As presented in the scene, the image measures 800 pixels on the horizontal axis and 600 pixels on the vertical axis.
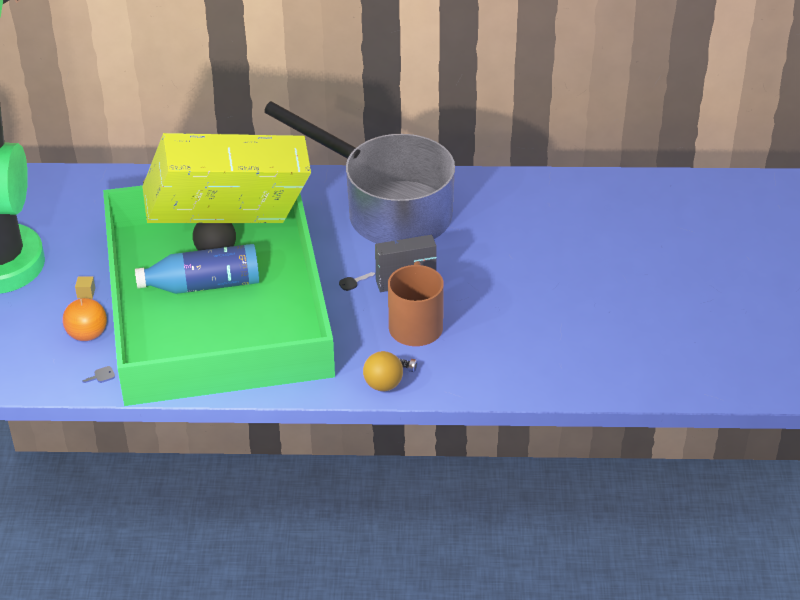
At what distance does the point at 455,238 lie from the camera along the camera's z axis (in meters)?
2.555

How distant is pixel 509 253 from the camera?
252.7 cm

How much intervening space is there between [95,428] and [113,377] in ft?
3.779

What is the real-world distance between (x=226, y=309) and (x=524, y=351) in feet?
1.474

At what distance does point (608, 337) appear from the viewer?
238.6cm

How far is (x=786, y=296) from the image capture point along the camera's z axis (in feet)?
8.033

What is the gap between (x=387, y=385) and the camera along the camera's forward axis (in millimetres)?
2279

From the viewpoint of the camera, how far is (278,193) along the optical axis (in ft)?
7.969

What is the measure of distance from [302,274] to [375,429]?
993 millimetres

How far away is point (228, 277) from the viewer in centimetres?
243.4

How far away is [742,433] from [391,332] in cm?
127.8

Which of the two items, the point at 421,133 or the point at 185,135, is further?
the point at 421,133

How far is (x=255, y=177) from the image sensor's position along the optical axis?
237.1 centimetres

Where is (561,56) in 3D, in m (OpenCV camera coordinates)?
(0.276, -0.417, 2.788)

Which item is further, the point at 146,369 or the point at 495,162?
the point at 495,162

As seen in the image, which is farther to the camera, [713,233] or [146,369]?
[713,233]

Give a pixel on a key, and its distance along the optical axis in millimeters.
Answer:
(353, 282), 2475 millimeters

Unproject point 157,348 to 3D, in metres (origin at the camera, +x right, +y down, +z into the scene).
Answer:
(-0.353, 0.071, 2.373)
